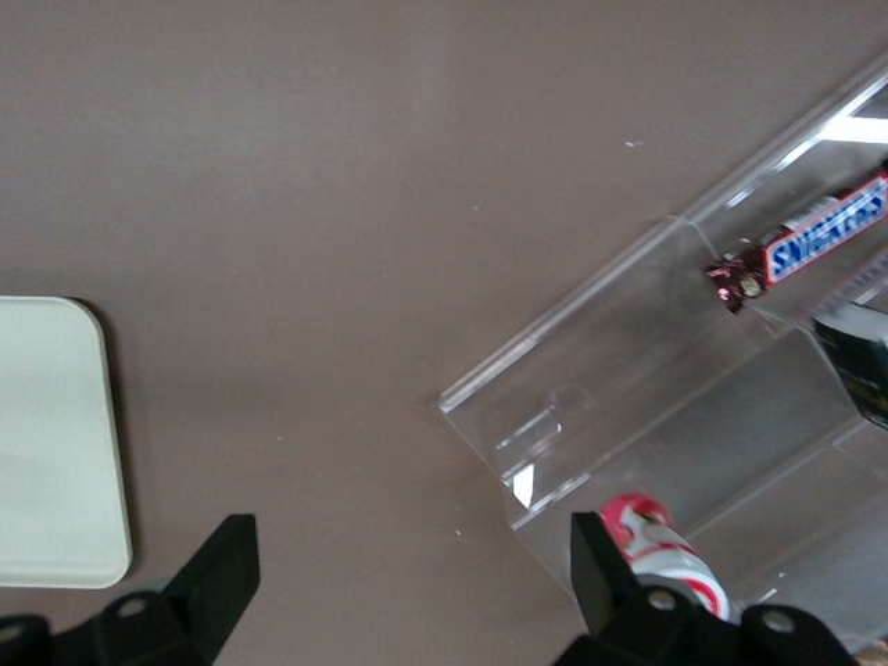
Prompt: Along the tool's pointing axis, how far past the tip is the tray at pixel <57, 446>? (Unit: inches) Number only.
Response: 11.5

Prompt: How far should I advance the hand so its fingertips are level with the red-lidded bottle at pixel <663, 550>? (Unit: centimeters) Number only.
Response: 13.2

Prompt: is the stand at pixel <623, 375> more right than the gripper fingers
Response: Yes

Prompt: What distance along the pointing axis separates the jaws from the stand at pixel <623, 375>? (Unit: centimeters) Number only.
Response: 27.8

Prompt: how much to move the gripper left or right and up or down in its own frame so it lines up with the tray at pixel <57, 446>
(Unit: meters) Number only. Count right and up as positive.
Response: [-0.330, -0.082]

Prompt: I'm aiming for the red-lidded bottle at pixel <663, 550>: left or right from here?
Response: right

